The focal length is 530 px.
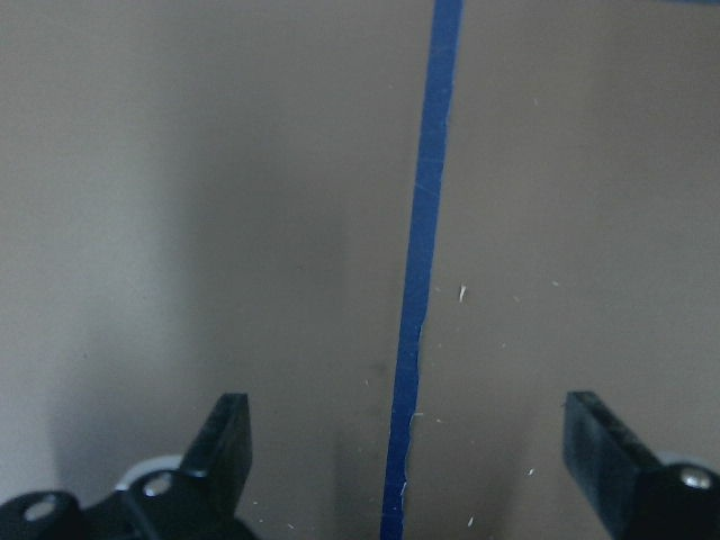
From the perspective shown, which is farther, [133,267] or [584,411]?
[133,267]

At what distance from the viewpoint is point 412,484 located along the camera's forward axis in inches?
8.90

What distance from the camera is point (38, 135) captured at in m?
0.192

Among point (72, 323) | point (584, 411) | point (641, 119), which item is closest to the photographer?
point (584, 411)

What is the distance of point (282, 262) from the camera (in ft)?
0.666

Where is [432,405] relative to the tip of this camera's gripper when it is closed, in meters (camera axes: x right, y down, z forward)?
(0.015, 0.018, 0.058)

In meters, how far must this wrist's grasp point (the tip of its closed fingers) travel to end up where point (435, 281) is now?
0.058

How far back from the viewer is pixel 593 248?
0.658ft

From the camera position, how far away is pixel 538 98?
0.188 m

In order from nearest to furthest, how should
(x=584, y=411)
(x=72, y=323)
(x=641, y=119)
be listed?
(x=584, y=411) < (x=641, y=119) < (x=72, y=323)

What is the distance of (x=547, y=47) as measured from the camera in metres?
0.184

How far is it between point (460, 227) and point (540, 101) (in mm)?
53

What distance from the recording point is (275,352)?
0.212 meters

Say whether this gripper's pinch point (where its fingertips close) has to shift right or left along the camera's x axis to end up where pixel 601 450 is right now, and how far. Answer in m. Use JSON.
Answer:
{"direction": "right", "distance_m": 0.041}

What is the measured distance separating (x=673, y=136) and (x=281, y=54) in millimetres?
144

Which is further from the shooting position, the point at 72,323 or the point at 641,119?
the point at 72,323

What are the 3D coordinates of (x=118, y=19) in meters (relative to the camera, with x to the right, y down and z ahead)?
(-0.087, -0.087, 0.183)

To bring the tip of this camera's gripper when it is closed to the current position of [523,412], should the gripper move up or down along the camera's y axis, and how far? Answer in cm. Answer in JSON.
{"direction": "down", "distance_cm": 2.1}

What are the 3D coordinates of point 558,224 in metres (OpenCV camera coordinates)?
(0.072, -0.017, 0.198)

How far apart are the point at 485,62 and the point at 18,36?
0.541 feet

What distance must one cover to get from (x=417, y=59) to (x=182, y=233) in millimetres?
108

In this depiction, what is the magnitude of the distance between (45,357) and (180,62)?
0.130 m

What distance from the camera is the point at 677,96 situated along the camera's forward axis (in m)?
0.187

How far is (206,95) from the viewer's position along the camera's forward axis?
0.618 feet

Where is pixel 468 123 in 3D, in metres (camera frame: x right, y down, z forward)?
(0.036, -0.052, 0.190)

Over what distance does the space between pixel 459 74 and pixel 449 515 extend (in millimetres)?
182
